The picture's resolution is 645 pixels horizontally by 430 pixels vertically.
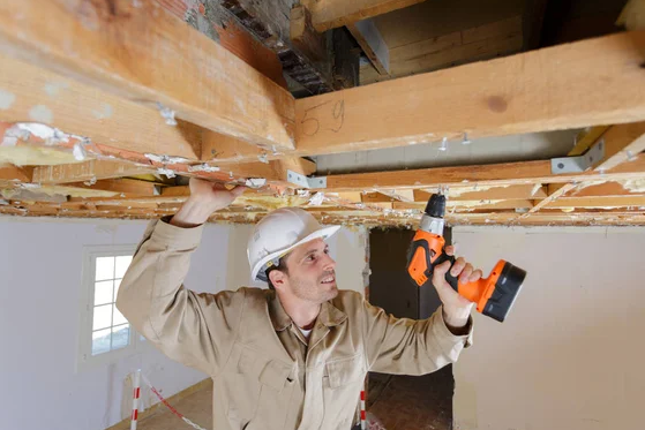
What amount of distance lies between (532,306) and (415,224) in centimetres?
151

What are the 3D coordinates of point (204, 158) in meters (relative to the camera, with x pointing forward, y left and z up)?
(0.73, 0.25, 0.12)

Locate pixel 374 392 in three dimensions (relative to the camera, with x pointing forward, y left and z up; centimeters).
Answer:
(491, -74, -252)

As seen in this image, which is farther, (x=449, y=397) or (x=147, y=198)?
(x=449, y=397)

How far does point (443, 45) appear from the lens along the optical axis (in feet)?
3.33

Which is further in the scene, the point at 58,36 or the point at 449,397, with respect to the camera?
the point at 449,397

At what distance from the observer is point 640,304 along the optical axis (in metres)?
3.23

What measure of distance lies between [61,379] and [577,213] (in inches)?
183

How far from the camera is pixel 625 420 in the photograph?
3223 mm

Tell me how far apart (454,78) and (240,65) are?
1.02 feet

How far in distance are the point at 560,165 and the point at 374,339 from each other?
3.06 feet

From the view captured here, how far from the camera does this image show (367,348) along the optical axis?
1.39 metres

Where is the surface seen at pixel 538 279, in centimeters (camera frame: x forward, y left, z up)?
(360, -225, -67)

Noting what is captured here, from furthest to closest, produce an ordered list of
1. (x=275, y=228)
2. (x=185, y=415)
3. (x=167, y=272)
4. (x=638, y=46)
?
(x=185, y=415), (x=275, y=228), (x=167, y=272), (x=638, y=46)

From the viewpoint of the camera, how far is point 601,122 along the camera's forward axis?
0.44m

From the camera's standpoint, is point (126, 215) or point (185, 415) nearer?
point (126, 215)

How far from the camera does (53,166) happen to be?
107 cm

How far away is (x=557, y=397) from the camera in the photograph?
3.49 m

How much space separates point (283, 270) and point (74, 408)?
370cm

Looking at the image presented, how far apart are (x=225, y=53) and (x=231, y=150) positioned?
0.23 m

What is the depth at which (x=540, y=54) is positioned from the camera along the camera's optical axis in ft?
1.42

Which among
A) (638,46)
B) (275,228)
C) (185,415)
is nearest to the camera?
(638,46)

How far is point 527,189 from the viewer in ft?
4.05
